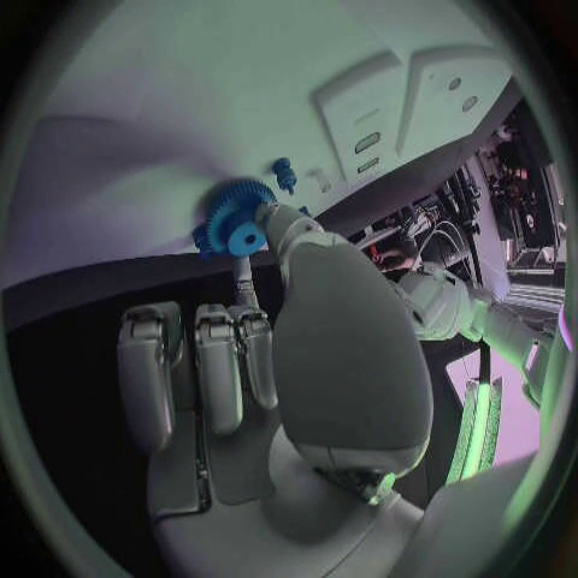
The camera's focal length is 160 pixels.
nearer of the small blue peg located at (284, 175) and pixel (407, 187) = The small blue peg located at (284, 175)
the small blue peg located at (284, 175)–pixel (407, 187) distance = 334 mm
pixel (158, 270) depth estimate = 163 mm
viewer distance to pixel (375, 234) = 1324 mm
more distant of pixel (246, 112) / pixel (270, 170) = Pixel (270, 170)
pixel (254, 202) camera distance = 129 mm
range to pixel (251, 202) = 127 mm
